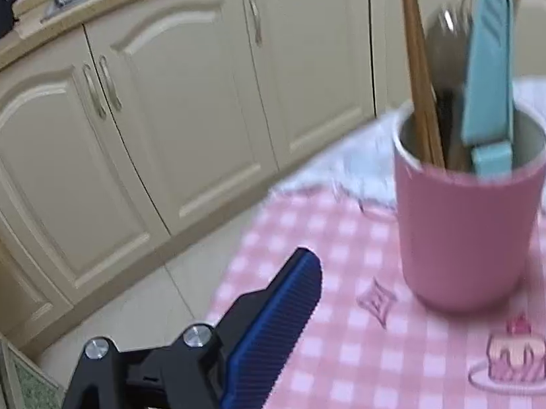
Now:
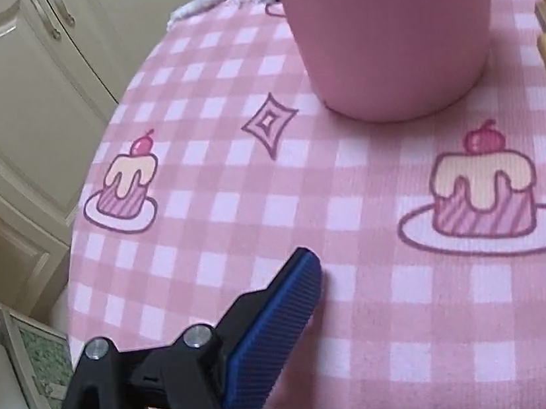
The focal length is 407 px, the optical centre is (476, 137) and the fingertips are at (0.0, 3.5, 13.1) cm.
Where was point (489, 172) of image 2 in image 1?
[521, 347]
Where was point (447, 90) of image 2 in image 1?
[498, 297]
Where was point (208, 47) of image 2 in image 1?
[317, 229]
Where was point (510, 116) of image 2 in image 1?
[534, 312]
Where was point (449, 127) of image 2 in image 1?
[497, 318]
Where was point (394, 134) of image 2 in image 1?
[463, 321]
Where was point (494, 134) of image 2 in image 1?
[524, 324]
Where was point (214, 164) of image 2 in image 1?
[338, 324]
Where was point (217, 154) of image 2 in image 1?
[340, 317]
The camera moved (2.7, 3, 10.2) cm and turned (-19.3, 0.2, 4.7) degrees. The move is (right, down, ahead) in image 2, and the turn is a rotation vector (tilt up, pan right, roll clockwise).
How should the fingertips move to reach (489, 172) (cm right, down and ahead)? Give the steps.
Same point in image 1: (521, 347)
Lens distortion: too large to triangulate
Depth by eye ~ 14.0 cm
Right of the camera = (x - centre x) * depth / focal length = (489 - 476) * 14.0 / 407 = 0.4 cm
Down from the camera = (y - centre y) * depth / focal length = (172 - 137) * 14.0 / 407 = 1.2 cm
From the fingertips = (right, down, depth) - fingertips = (0.4, 1.2, 14.0) - (0.0, 3.5, 13.1) = (0.4, -2.3, 0.9) cm
Between the fingers? no
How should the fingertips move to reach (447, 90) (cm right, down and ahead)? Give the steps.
Same point in image 1: (498, 297)
Lens distortion: too large to triangulate
Depth by eye ~ 14.9 cm
Right of the camera = (x - centre x) * depth / focal length = (447 - 476) * 14.9 / 407 = -1.1 cm
Down from the camera = (y - centre y) * depth / focal length = (90 - 137) * 14.9 / 407 = -1.7 cm
From the fingertips = (right, down, depth) - fingertips = (-1.1, -1.7, 14.9) - (0.0, 3.5, 13.1) = (-1.1, -5.2, 1.8) cm
Between the fingers? no
